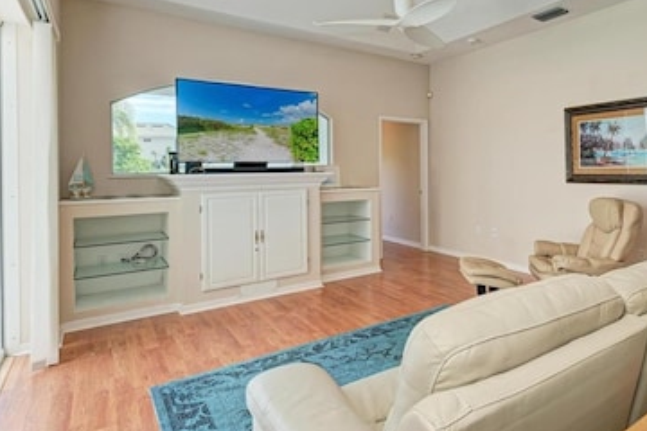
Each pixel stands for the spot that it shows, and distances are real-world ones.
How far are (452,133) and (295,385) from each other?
16.8 feet

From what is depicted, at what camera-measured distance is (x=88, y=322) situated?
4.08 m

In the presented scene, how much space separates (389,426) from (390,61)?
5.54 metres

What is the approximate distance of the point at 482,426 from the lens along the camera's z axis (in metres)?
0.74

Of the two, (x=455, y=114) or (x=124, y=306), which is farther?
(x=455, y=114)

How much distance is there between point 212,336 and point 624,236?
3.53m

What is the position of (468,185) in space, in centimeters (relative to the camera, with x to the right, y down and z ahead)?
(205, -42, 559)

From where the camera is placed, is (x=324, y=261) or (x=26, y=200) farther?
(x=324, y=261)

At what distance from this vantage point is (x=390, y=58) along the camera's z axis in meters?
5.71

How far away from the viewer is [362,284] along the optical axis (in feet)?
15.9

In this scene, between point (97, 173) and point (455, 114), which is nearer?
point (97, 173)

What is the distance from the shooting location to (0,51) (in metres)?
3.28

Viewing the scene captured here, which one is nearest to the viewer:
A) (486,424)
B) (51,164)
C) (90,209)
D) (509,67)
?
(486,424)

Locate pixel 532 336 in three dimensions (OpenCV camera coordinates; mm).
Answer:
(455, 258, 867)

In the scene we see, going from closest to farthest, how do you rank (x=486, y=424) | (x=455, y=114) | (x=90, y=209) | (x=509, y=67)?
(x=486, y=424), (x=90, y=209), (x=509, y=67), (x=455, y=114)

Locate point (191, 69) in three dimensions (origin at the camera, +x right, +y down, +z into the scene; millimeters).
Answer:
(-1295, -1561, 4664)

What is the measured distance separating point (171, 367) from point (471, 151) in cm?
419

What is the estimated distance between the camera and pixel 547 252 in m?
3.77

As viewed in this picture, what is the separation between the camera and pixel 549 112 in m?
4.32

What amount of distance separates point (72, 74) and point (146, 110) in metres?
0.63

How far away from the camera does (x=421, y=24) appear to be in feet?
8.98

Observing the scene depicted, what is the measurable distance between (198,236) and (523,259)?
3570 millimetres

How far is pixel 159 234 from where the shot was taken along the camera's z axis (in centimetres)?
450
